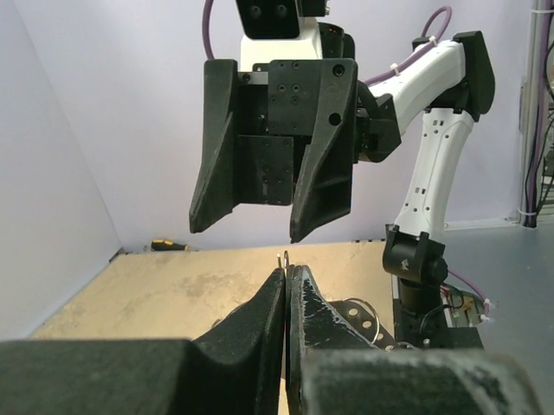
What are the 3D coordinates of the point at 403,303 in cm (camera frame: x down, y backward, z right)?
(15.1, -57.1, 20.1)

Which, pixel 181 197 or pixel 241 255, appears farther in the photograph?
pixel 181 197

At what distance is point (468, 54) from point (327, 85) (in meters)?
0.34

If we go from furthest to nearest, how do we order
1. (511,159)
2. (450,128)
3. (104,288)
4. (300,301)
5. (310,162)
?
(104,288), (511,159), (450,128), (310,162), (300,301)

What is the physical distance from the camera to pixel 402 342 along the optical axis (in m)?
0.55

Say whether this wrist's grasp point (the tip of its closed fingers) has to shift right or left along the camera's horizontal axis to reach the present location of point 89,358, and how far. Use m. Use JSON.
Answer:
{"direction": "left", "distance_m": 0.023}

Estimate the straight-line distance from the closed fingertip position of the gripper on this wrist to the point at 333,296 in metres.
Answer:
0.57

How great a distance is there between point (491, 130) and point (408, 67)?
15.25 inches

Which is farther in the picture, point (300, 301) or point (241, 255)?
point (241, 255)

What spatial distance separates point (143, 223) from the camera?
1045 millimetres

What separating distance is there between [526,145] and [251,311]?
31.19 inches

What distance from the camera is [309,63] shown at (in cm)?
24.3

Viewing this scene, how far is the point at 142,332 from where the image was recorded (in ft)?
2.34

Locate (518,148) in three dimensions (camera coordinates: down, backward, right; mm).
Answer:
(-122, -714, 493)

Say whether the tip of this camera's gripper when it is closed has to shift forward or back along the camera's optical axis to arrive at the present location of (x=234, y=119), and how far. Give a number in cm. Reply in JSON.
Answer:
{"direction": "forward", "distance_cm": 9.8}

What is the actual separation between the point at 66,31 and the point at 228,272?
2.081 ft

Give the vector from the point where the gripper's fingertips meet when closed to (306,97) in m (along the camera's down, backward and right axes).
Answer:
(-0.099, -0.100, 0.014)

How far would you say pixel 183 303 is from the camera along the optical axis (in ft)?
2.53

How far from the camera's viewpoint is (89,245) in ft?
3.23

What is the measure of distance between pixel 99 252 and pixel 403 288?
31.47 inches

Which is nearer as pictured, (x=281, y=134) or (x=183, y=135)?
(x=281, y=134)

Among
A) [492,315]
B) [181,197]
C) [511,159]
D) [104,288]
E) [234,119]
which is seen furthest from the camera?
[181,197]

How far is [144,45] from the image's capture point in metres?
0.82

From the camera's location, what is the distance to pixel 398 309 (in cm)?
61.5

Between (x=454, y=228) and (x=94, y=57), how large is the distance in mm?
888

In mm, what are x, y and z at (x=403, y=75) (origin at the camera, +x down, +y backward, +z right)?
(-158, -433, 152)

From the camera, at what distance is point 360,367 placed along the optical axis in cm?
3.2
